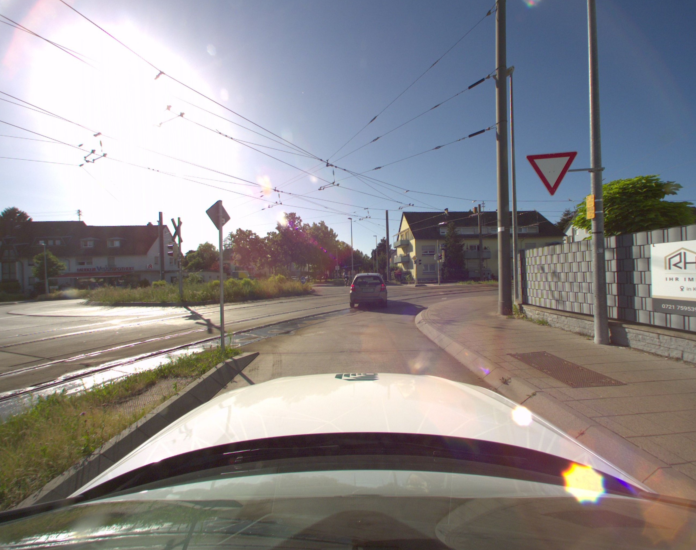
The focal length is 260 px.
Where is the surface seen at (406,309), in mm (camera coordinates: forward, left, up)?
(10848, -2454, -1415)

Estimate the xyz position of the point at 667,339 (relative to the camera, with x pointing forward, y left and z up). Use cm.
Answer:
(363, -454, -90)

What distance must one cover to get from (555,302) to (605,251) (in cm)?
155

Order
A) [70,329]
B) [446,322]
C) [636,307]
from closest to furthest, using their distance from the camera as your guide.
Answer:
[636,307] < [446,322] < [70,329]

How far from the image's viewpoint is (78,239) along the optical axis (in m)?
41.9

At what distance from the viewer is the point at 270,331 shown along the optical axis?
7.24m

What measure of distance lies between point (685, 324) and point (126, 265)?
5296cm

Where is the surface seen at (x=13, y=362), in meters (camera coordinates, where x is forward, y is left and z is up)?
(5.09, 6.32, -1.63)

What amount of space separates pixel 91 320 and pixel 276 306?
21.7 ft

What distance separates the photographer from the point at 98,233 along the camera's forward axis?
4306 centimetres

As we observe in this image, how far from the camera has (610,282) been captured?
4.45 m

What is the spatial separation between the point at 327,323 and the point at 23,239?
198 feet

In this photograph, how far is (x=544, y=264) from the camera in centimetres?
606

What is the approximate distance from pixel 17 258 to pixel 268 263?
38.6m

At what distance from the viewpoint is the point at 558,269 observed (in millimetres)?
5581

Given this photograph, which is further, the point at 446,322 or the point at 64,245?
the point at 64,245

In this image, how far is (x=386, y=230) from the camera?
35.3 m

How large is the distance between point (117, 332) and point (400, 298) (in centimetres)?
1184

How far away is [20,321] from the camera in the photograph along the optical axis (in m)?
9.81

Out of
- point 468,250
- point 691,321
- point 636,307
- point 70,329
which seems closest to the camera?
point 691,321

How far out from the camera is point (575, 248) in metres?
5.14

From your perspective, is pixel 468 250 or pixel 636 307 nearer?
pixel 636 307
